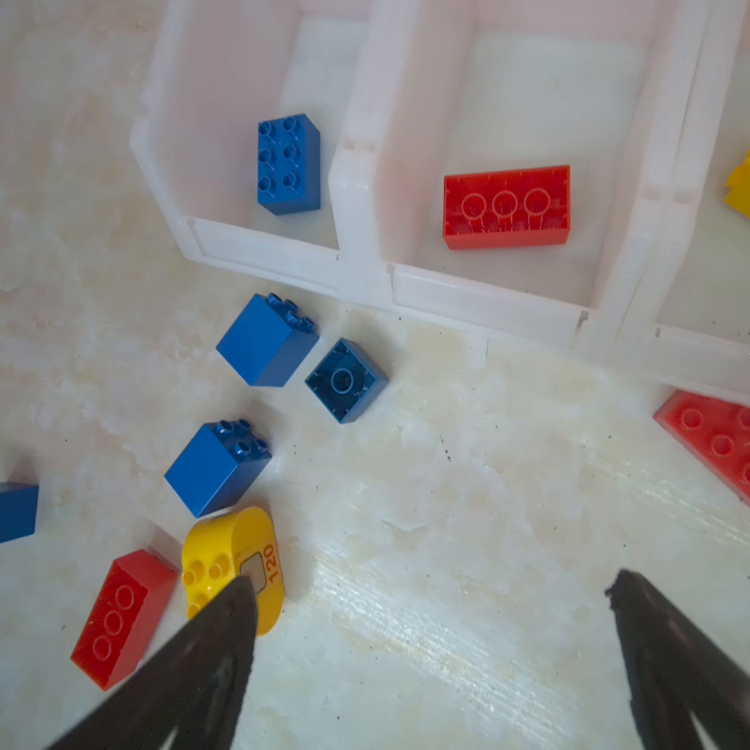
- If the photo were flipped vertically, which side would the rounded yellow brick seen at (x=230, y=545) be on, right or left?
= left
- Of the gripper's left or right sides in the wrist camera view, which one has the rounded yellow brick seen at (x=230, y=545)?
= left
